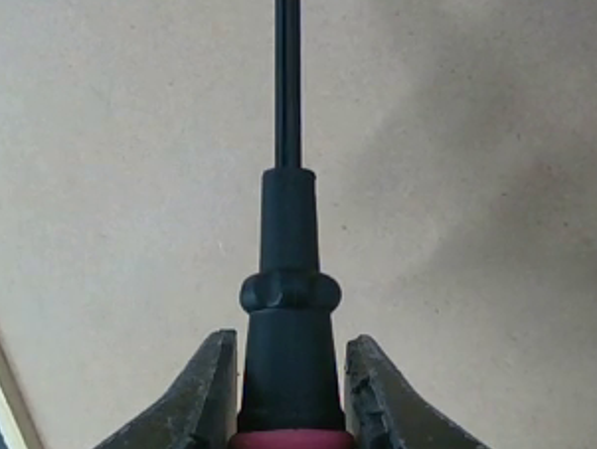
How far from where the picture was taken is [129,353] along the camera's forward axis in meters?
0.25

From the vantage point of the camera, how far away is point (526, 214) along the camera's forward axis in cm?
15.2

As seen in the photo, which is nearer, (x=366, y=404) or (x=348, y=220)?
(x=366, y=404)

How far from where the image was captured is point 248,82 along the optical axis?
0.18m

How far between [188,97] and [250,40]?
2.5 cm

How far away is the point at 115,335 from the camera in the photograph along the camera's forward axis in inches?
9.81

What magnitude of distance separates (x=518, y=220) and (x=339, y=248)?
0.148ft

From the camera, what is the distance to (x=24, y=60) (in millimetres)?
217

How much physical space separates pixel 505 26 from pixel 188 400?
0.09m

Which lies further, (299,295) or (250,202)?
(250,202)

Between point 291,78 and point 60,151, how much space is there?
0.381 feet

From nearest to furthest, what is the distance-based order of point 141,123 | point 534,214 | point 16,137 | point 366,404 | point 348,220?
1. point 366,404
2. point 534,214
3. point 348,220
4. point 141,123
5. point 16,137

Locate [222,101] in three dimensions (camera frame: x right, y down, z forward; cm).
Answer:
(-1.8, -2.9, 18.3)

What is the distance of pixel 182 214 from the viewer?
207mm

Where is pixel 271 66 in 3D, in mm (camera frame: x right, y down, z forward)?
(-6, -34, 171)

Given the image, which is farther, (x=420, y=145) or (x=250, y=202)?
(x=250, y=202)

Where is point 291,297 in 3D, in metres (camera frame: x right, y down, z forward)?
(-0.001, 0.011, 0.116)

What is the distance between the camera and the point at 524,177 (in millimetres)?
148

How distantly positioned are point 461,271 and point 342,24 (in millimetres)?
57

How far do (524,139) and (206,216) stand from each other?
3.49 inches

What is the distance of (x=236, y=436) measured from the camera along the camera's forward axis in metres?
0.11

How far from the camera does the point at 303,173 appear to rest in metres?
0.12

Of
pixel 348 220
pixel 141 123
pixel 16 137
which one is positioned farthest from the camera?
pixel 16 137
